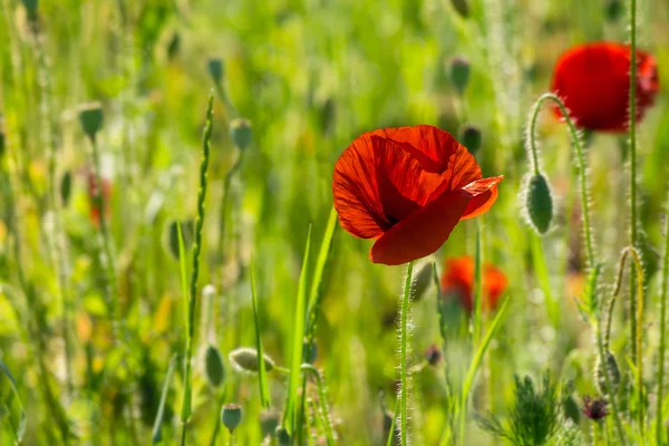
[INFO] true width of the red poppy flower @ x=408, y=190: 54 millimetres
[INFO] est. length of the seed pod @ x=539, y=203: 23 millimetres
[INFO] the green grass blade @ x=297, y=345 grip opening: 4 millimetres
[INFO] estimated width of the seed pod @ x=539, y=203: 10 millimetres
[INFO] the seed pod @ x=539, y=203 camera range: 562 millimetres
